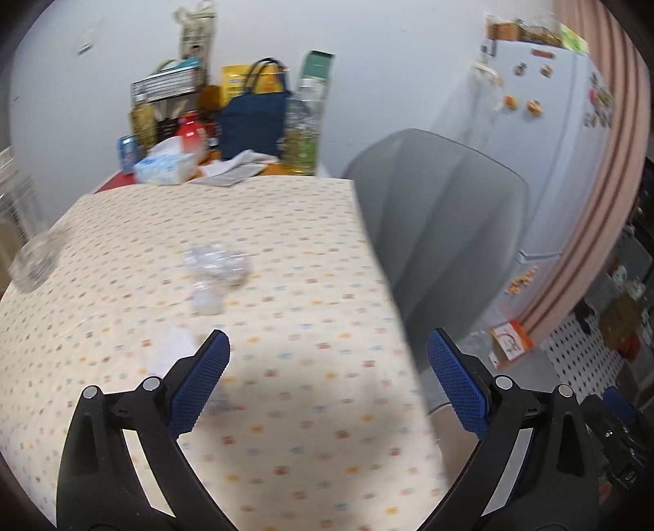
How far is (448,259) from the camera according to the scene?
0.502m

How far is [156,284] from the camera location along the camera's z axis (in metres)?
0.254

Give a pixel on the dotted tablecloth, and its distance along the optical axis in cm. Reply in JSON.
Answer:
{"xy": [286, 311], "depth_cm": 25.8}

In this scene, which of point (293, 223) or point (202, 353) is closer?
point (202, 353)

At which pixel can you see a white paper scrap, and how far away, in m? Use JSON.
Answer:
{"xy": [172, 351], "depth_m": 0.156}

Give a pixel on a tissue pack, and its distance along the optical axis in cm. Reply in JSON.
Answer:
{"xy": [168, 163], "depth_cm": 43.2}

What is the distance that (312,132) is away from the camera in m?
0.513

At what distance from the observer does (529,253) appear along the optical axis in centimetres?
72.9

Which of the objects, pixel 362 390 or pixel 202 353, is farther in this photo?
pixel 362 390

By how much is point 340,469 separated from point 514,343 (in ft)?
4.315

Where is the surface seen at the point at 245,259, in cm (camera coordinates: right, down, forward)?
(-9.4, -0.2, 28.2)

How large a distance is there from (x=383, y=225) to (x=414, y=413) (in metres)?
0.511

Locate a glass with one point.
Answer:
(33, 262)

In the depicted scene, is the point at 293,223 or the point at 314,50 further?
the point at 314,50

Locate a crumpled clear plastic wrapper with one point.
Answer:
[217, 266]

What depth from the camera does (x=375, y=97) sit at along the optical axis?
0.825 m

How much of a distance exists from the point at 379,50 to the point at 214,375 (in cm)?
107.7

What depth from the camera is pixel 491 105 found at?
71.3cm

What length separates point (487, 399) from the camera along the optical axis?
0.190 ft

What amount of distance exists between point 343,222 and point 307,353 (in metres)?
0.248

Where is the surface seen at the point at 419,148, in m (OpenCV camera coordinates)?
(0.231, -0.281, 0.553)

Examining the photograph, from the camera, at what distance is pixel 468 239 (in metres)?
0.460
